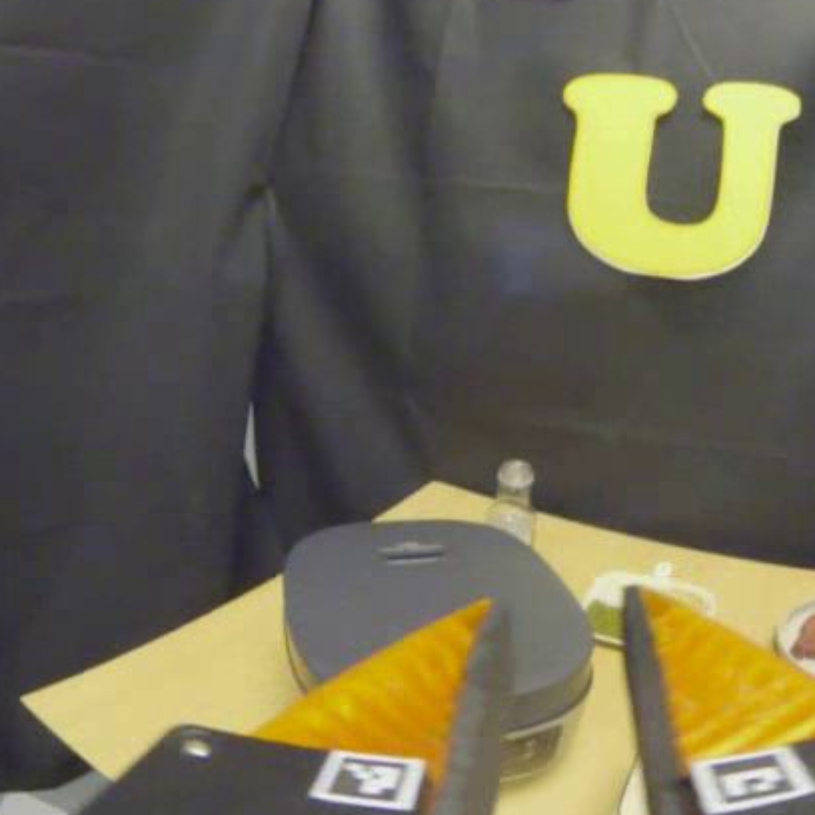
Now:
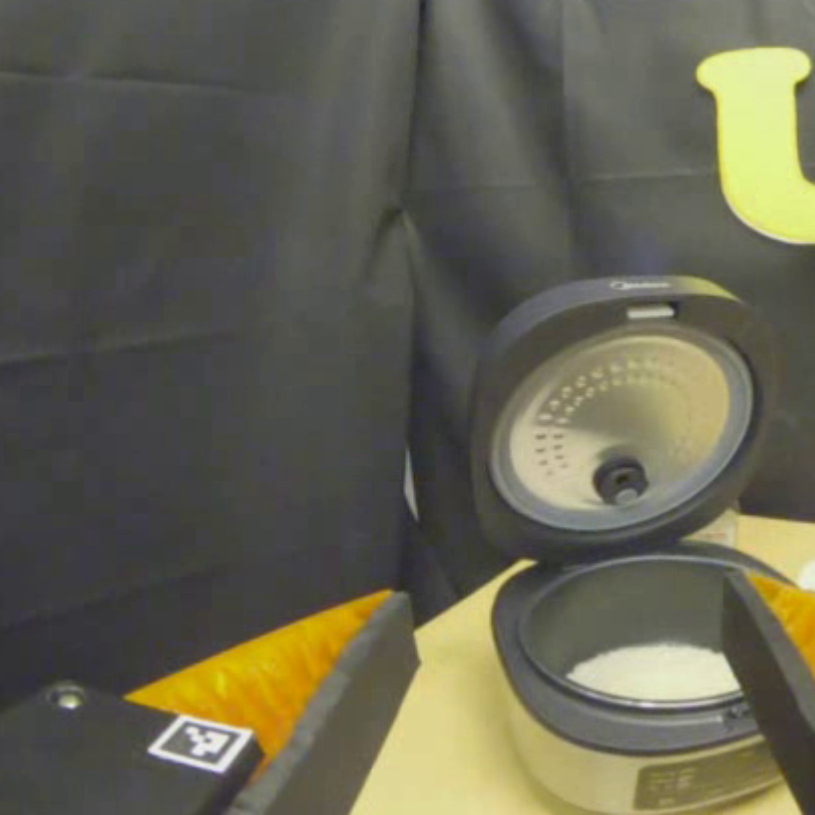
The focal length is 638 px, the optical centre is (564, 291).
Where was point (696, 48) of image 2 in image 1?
[569, 67]
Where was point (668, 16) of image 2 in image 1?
[550, 30]
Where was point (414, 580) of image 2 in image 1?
[247, 544]
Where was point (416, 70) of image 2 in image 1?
[302, 52]
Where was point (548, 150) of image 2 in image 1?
[410, 148]
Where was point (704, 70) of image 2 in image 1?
[571, 90]
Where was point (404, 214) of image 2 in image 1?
[268, 192]
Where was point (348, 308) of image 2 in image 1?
[201, 284]
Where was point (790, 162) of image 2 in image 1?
[636, 192]
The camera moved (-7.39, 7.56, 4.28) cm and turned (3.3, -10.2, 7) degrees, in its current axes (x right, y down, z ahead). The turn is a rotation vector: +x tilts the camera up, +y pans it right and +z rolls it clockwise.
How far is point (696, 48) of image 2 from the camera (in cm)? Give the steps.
Match in image 1: (569, 67)
Lens distortion: too large to triangulate
Depth by eye: about 93.7 cm
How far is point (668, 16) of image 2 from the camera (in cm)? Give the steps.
Match in image 1: (550, 30)
Lens distortion: too large to triangulate
Depth by eye: about 95.4 cm
